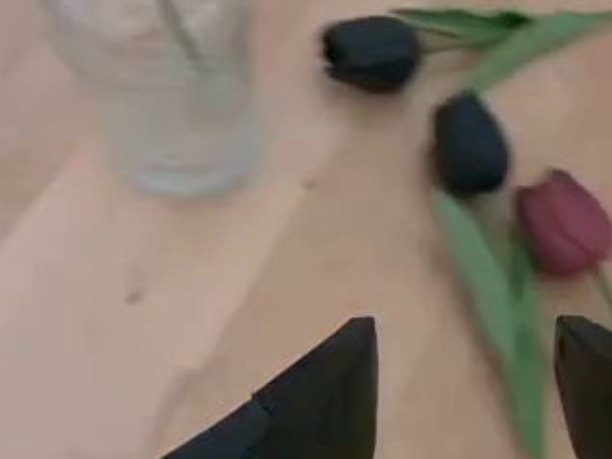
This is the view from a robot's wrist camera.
Is point (x=222, y=268) less than 57 cm away from where the picture was taken? Yes or no? Answer: yes
Find the real distance, not the image one, between point (x=339, y=146) and point (x=201, y=228). Answer in centimetres. Answer: 7.5 cm
How far does point (x=440, y=87) sit from point (x=414, y=339), in centimetres? Answer: 13.4 cm
Estimate depth: point (x=201, y=228). Answer in centimetres. Answer: 27.7 cm
Let me know the depth of point (x=440, y=87). Answer in centimetres. Answer: 31.4 cm
depth from camera for point (x=459, y=25)
Answer in centimetres. Answer: 32.5 cm
Can you tell how far point (x=339, y=146) is from the camera, in centimetres? Answer: 29.7 cm
How much distance separates the camera from point (x=16, y=37), in centimetres? Answer: 31.2 cm
